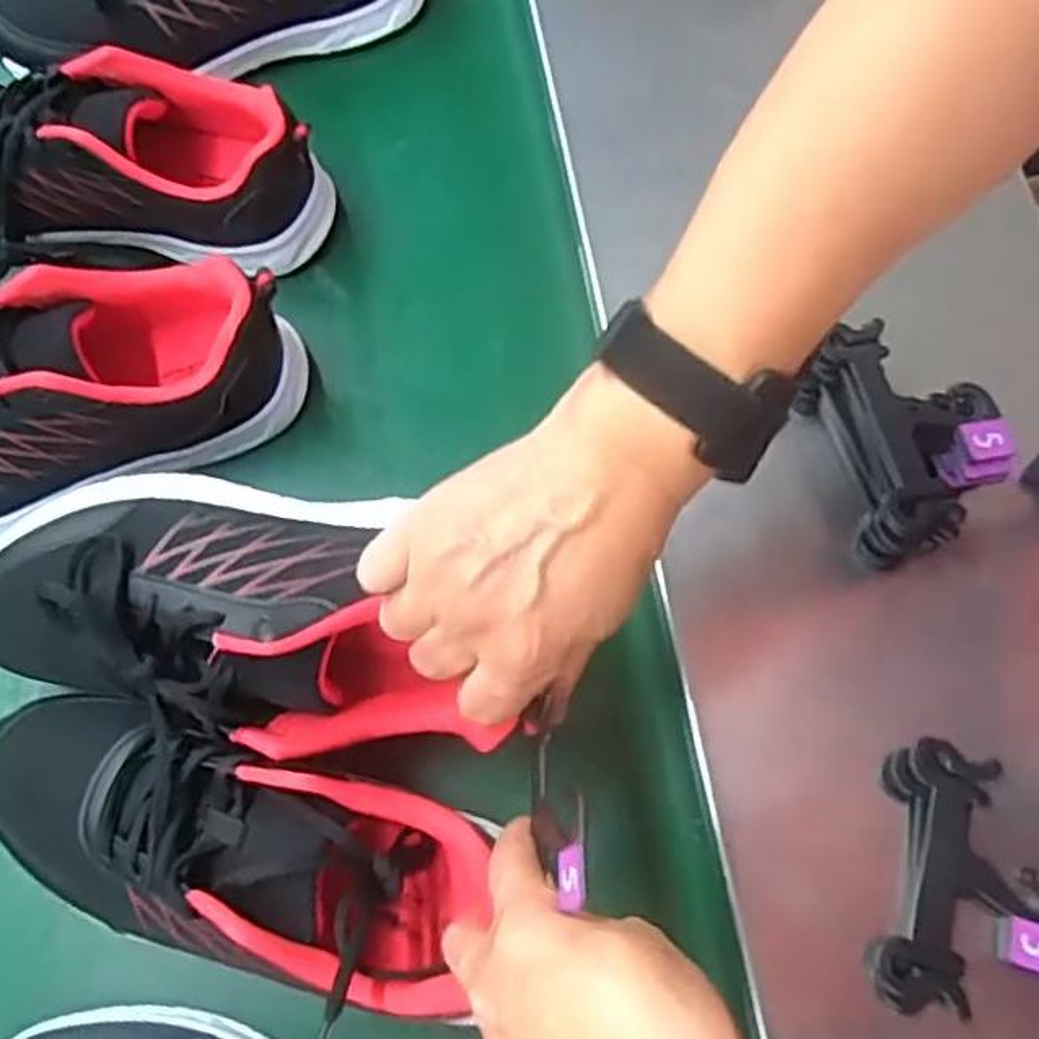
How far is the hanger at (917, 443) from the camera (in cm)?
43.6
